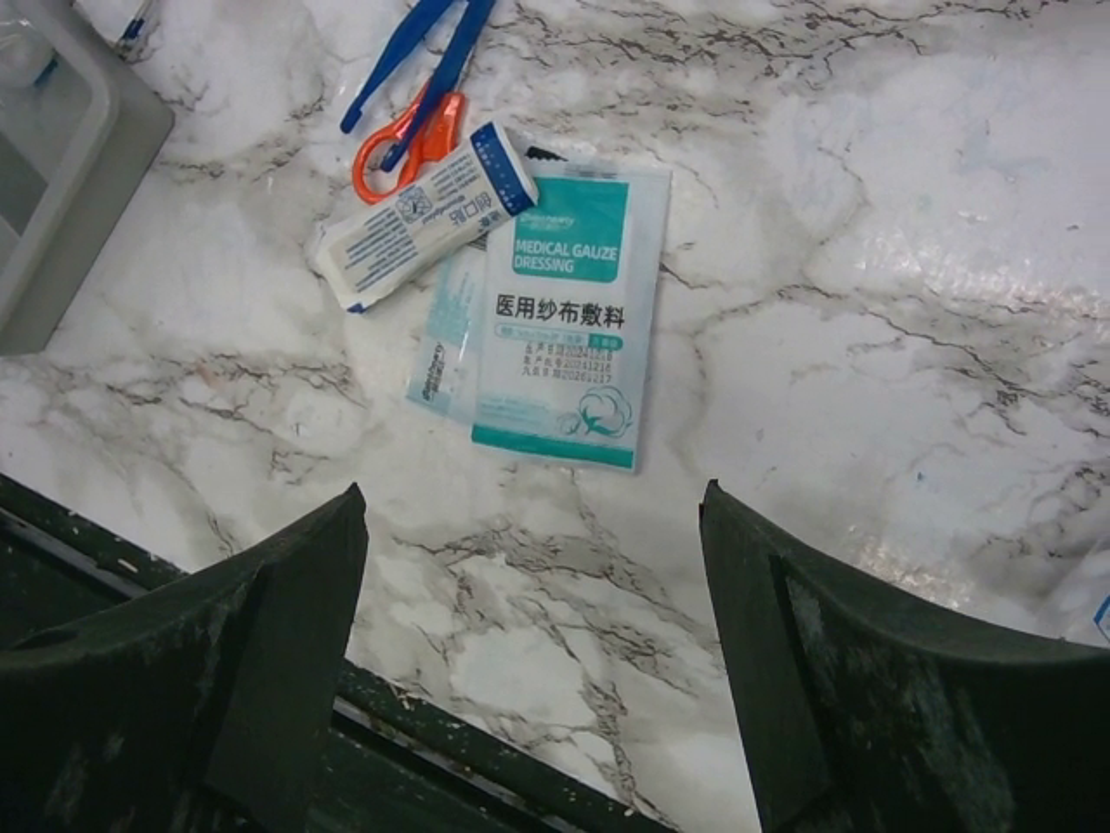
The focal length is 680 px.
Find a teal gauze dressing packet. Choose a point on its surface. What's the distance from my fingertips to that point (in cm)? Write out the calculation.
Where the fingertips would meet: at (531, 510), depth ≈ 14.9 cm
Teal gauze dressing packet: at (573, 269), depth ≈ 22.1 cm
Ahead = object depth − fingertip depth = 22.1 − 14.9 = 7.2 cm
Right of the fingertips ≈ 1.0 cm
Down from the fingertips ≈ -6.8 cm
Straight-line distance = √(ahead² + right² + down²) = √(7.2² + 1.0² + (-6.8)²) = 10.0 cm
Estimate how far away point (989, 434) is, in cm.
20.0
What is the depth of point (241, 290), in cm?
26.9
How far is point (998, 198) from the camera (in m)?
0.19
